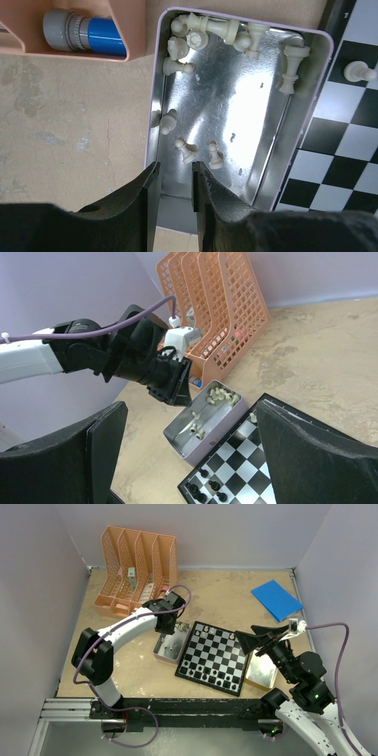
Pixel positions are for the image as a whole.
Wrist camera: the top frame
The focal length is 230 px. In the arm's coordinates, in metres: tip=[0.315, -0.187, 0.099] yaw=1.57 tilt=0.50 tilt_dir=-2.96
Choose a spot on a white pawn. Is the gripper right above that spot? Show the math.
White pawn: pixel (188, 156)
Going straight down, the gripper lands at: (190, 126)
Offset right in the picture ≈ -0.001 m
Offset up in the picture ≈ -0.027 m
Picture right, in the arm's axes = (cos(yaw), sin(yaw)) = (cos(1.57), sin(1.57)) = (0.001, 1.000)
Picture up, in the arm's axes = (-sin(yaw), cos(yaw)) = (-1.000, 0.001)
Move = offset right × picture right + offset up × picture up = -0.001 × (0.001, 1.000) + (-0.027) × (-1.000, 0.001) = (0.027, -0.001) m
Target = tip + move = (0.315, -0.187) + (0.027, -0.001) = (0.342, -0.188) m
Distance to move = √(0.027² + (-0.001)²) = 0.027 m
Lined up (within 0.02 m)? 0.027 ≥ 0.02, so no
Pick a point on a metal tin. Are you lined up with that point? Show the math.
Metal tin: pixel (238, 89)
Going straight down, the gripper lands at: (190, 126)
Offset right in the picture ≈ 0.043 m
Offset up in the picture ≈ 0.038 m
Picture right, in the arm's axes = (cos(yaw), sin(yaw)) = (cos(1.57), sin(1.57)) = (0.001, 1.000)
Picture up, in the arm's axes = (-sin(yaw), cos(yaw)) = (-1.000, 0.001)
Move = offset right × picture right + offset up × picture up = 0.043 × (0.001, 1.000) + 0.038 × (-1.000, 0.001) = (-0.038, 0.043) m
Target = tip + move = (0.315, -0.187) + (-0.038, 0.043) = (0.277, -0.144) m
Distance to move = √((-0.038)² + 0.043²) = 0.057 m
Lined up (within 0.02 m)? 0.057 ≥ 0.02, so no
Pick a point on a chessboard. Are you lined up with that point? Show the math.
Chessboard: pixel (370, 136)
Going straight down, the gripper lands at: (190, 126)
Offset right in the picture ≈ 0.159 m
Offset up in the picture ≈ 0.001 m
Picture right, in the arm's axes = (cos(yaw), sin(yaw)) = (cos(1.57), sin(1.57)) = (0.001, 1.000)
Picture up, in the arm's axes = (-sin(yaw), cos(yaw)) = (-1.000, 0.001)
Move = offset right × picture right + offset up × picture up = 0.159 × (0.001, 1.000) + 0.001 × (-1.000, 0.001) = (-0.001, 0.159) m
Target = tip + move = (0.315, -0.187) + (-0.001, 0.159) = (0.314, -0.028) m
Distance to move = √((-0.001)² + 0.159²) = 0.159 m
Lined up (within 0.02 m)? 0.159 ≥ 0.02, so no
